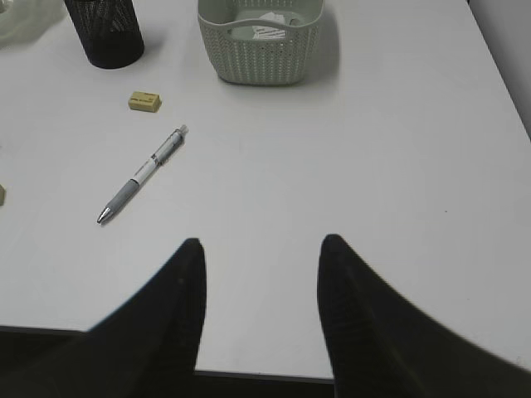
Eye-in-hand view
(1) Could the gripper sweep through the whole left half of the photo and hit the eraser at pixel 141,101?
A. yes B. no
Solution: A
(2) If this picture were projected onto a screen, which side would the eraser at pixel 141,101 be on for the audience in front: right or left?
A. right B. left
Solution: B
